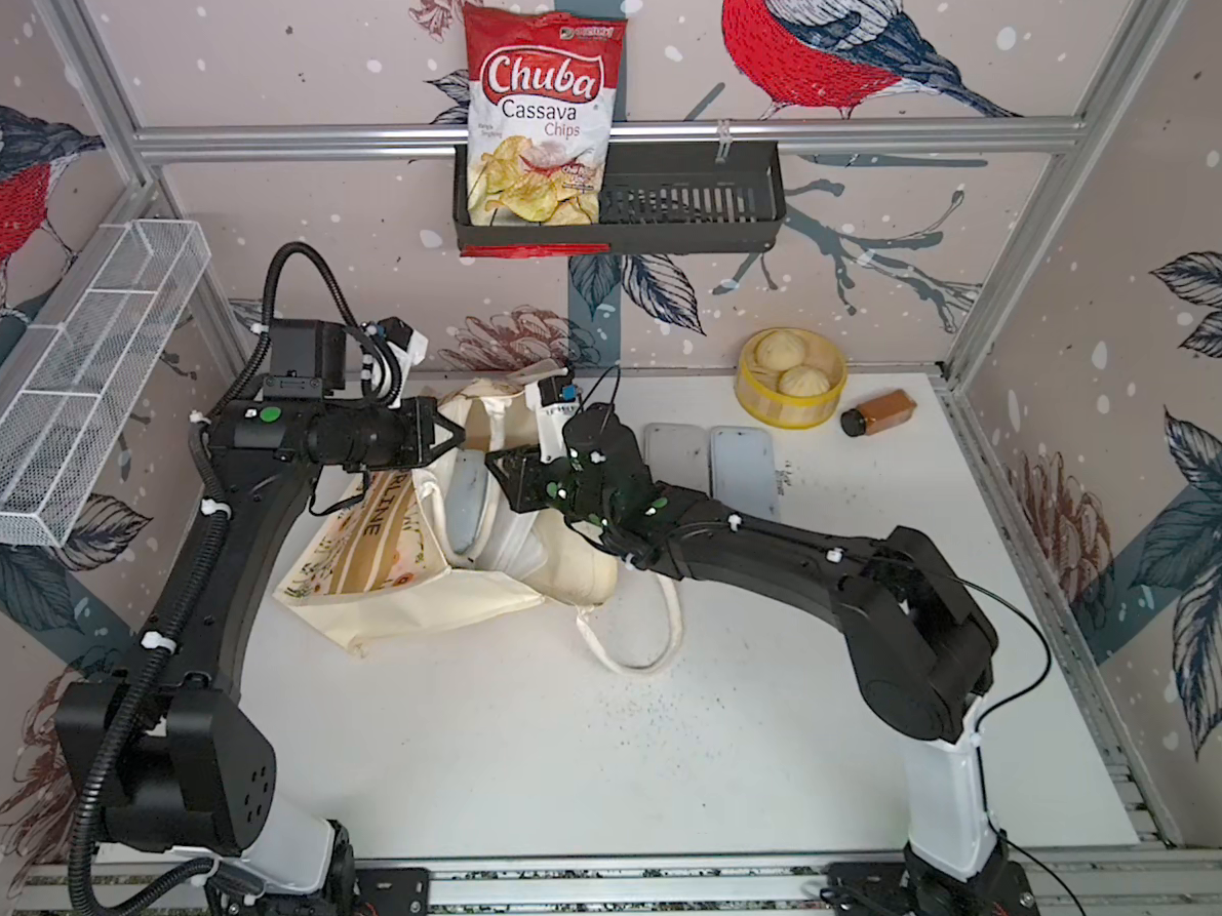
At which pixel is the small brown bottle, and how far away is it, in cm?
(895, 409), 114.0 cm
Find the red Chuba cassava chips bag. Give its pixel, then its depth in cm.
(546, 86), 84.4 cm
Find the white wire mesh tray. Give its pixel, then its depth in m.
(28, 484), 0.707 m
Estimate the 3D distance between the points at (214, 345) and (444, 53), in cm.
59.5
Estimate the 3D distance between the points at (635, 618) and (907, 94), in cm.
74.2
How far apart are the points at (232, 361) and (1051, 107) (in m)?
1.22
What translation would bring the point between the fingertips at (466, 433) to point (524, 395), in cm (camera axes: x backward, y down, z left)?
-1.9, -4.2, -6.1
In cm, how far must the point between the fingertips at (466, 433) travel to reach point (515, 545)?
18.4
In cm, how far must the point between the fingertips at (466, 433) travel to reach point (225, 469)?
29.8
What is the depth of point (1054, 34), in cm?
87.8
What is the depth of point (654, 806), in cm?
82.0
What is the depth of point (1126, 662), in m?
0.91
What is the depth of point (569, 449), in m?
0.70
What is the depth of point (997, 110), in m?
0.95
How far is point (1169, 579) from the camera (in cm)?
83.5
